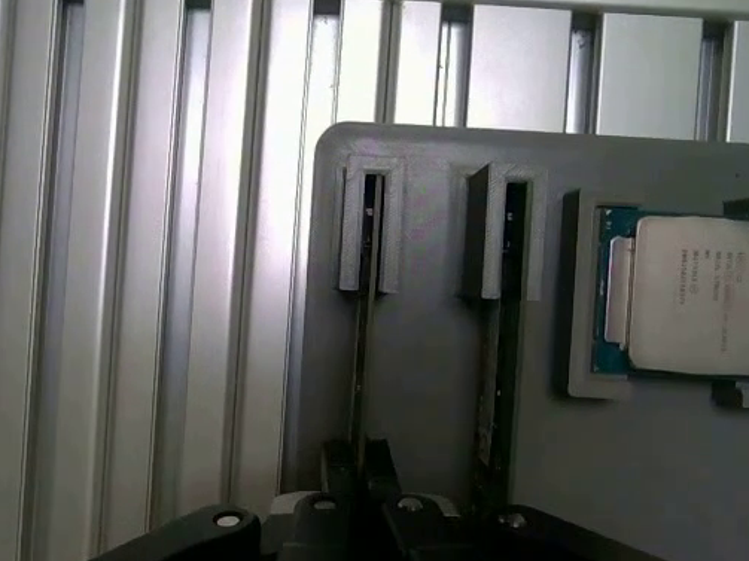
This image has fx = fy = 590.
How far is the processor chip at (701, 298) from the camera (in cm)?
15.9
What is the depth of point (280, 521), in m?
0.109
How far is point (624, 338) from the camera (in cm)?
15.8
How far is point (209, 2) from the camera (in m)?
0.184
